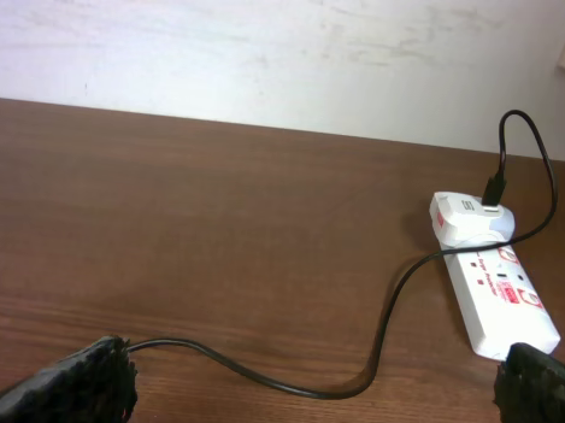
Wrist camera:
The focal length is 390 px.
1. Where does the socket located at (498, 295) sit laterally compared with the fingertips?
right: 14.4 cm
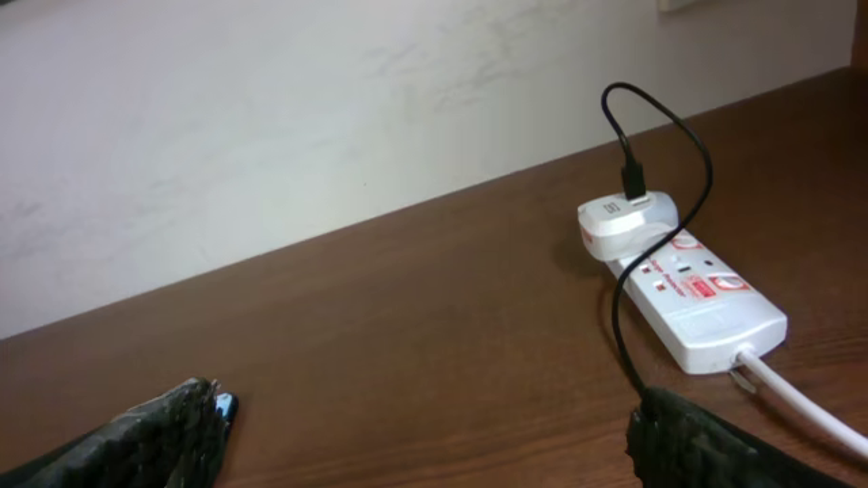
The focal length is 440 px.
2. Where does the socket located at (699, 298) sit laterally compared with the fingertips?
right: 17.4 cm
